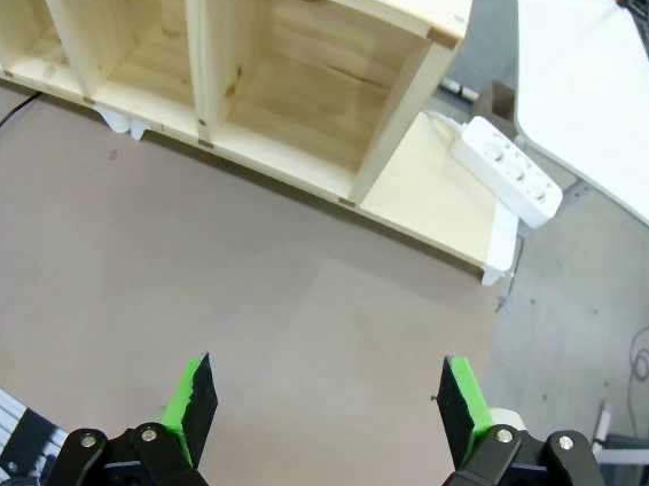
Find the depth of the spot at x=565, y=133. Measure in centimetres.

76.4 centimetres

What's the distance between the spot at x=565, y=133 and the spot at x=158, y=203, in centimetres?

79.9 centimetres

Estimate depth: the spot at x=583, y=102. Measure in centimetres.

82.8 centimetres

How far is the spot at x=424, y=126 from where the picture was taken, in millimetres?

586 millimetres

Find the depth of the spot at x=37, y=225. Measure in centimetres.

47.1 centimetres

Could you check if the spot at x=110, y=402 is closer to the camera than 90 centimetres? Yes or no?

yes

